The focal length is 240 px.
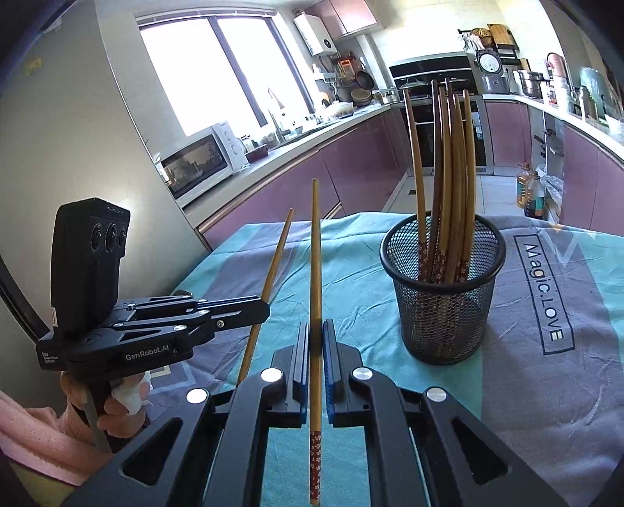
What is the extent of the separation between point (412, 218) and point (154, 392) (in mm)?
370

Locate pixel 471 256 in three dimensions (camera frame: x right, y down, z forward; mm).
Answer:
(119, -10, 151)

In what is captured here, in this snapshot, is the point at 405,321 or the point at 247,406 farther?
the point at 405,321

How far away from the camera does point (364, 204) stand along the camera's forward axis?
57.24 inches

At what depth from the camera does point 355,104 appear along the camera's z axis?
6.763ft

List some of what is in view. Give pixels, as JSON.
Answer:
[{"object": "pink sleeve", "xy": [34, 429]}, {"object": "cloth", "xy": [546, 370]}, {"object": "black mesh cup", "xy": [445, 292]}]

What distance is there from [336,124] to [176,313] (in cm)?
139.1

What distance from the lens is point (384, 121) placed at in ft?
5.57

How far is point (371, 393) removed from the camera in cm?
6.9

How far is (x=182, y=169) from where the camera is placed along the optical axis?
74.2 cm

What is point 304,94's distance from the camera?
1843mm

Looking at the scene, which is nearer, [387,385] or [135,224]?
[387,385]

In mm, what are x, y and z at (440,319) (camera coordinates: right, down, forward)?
(81, 31, 135)

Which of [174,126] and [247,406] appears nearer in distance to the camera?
[247,406]

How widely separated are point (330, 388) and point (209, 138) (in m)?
1.00

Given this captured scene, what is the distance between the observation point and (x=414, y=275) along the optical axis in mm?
182

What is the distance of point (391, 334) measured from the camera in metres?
0.21

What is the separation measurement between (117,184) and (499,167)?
2540 millimetres
